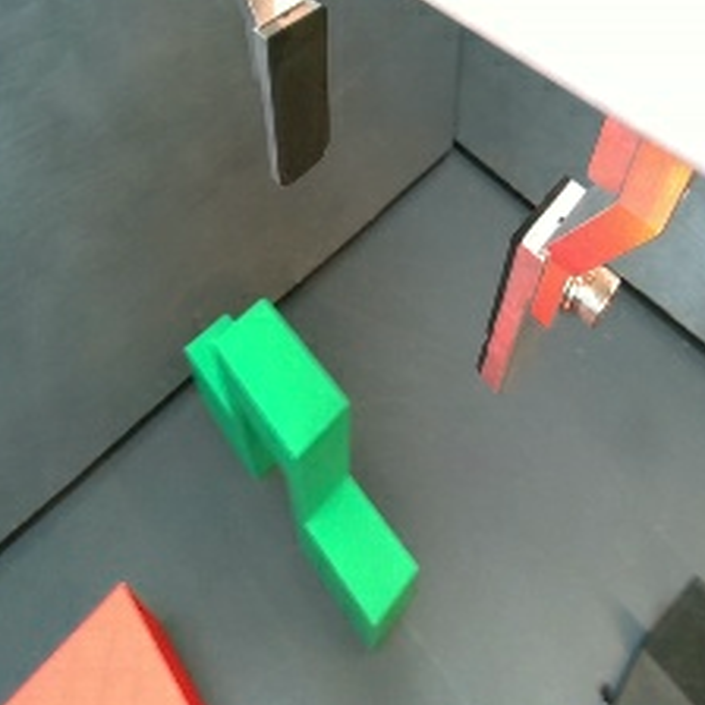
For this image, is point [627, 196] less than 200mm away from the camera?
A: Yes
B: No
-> A: Yes
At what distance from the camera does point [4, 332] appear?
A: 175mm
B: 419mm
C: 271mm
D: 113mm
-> C: 271mm
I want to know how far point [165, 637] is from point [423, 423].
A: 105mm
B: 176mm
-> B: 176mm
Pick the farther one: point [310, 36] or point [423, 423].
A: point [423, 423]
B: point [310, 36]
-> A: point [423, 423]
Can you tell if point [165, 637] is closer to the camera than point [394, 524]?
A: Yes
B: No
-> A: Yes
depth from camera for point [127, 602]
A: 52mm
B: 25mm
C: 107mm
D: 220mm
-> D: 220mm
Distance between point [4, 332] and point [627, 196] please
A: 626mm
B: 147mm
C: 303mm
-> C: 303mm
